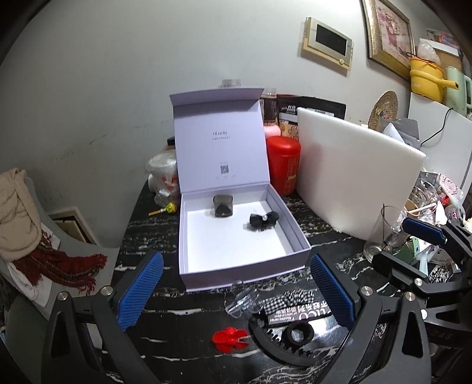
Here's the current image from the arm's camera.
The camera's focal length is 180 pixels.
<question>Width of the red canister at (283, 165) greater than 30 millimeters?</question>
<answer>yes</answer>
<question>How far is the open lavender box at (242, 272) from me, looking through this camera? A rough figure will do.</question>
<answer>278 millimeters</answer>
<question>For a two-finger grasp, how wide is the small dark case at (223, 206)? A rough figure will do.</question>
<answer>45 millimeters</answer>
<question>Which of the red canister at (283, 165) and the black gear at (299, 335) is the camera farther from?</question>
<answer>the red canister</answer>
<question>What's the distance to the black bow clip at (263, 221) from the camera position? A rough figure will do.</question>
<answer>388 millimeters</answer>
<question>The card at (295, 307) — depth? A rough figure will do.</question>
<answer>237 millimeters</answer>
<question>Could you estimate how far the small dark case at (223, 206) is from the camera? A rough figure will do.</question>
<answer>420 millimeters</answer>
